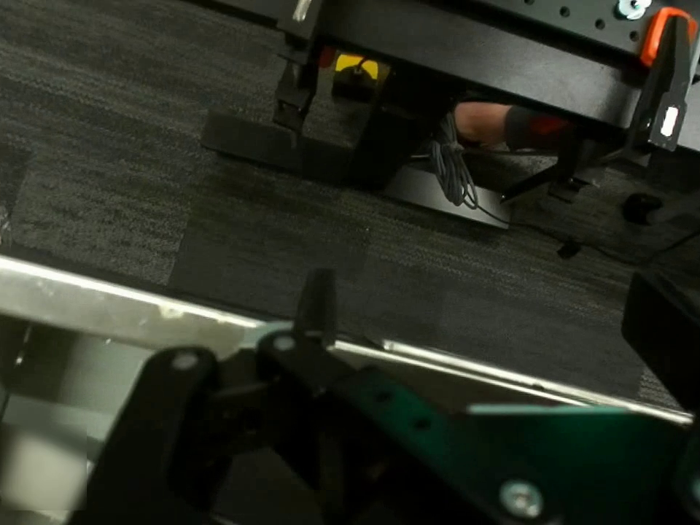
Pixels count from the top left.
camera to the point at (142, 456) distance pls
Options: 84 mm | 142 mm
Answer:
84 mm
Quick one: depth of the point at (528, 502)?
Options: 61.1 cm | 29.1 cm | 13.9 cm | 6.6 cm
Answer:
6.6 cm
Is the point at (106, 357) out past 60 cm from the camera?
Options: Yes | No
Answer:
No
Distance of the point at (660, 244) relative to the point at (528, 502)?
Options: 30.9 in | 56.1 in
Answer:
56.1 in
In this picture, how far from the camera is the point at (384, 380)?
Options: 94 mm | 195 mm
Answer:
94 mm
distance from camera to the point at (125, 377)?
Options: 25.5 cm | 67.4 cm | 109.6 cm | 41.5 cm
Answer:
25.5 cm
